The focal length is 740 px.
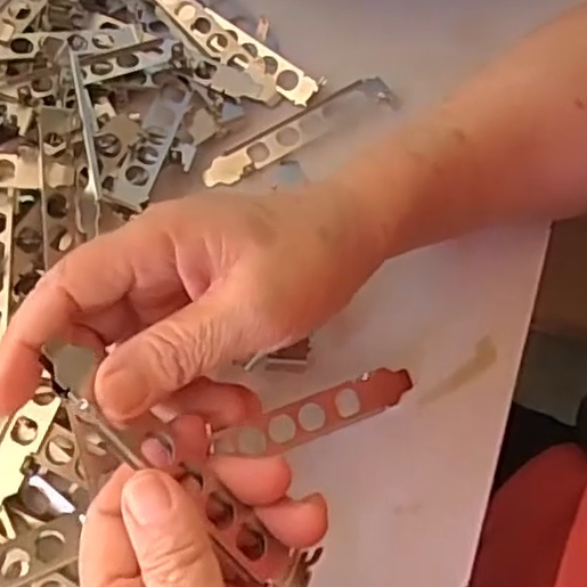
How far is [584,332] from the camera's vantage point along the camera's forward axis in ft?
3.851

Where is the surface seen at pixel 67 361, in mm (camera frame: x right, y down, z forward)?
(-81, 24, 259)

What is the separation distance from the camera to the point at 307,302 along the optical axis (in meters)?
0.281

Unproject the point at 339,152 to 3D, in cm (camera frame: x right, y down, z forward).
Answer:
(2.4, -8.2, 42.7)

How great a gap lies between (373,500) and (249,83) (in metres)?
0.230

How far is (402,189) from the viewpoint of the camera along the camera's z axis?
12.40 inches

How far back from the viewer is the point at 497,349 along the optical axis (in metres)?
0.395

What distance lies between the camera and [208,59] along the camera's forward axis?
42.3cm

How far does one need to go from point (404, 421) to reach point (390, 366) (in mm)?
26

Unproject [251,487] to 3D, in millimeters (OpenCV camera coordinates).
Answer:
(-17, 68, 275)

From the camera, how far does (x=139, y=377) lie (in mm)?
258

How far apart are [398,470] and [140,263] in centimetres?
17.1

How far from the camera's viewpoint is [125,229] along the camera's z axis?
10.55 inches

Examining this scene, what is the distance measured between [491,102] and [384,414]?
0.155 m

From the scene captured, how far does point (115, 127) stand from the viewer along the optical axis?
37.7 cm

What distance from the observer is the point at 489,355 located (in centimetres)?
39.4
